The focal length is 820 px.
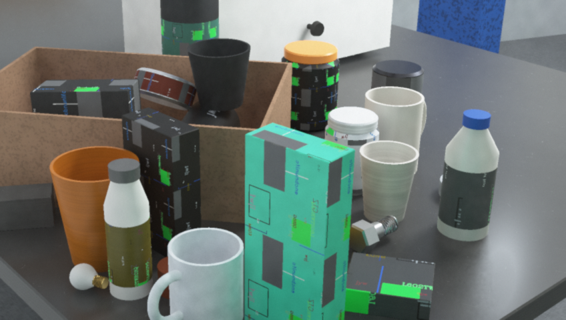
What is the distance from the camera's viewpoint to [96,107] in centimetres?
98.1

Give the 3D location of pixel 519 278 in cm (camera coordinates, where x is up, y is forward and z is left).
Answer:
(-12.7, 87.5, -25.3)

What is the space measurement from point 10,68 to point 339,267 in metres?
0.619

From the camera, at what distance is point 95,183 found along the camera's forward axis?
809mm

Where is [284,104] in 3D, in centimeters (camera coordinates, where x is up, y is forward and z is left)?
(7.5, 110.4, -0.2)

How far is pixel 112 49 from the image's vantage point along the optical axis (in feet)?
5.279

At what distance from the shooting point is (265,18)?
1381mm

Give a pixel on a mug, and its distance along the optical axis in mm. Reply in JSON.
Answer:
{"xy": [202, 281], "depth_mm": 741}

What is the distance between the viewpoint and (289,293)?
73.2 centimetres

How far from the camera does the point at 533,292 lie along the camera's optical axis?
0.850m

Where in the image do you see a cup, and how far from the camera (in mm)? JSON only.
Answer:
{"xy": [386, 178], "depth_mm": 944}

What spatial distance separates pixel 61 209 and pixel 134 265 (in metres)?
0.104

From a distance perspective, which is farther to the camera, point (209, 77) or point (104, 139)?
point (209, 77)

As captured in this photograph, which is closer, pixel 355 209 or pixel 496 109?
pixel 355 209

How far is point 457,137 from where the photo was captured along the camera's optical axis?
3.019 feet

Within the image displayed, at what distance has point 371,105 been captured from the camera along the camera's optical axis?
1070 millimetres

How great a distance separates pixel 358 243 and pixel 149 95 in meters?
0.357

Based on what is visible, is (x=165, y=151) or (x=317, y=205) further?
(x=165, y=151)

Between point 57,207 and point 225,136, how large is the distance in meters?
0.237

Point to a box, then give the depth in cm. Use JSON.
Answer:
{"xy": [389, 287], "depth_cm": 80.5}
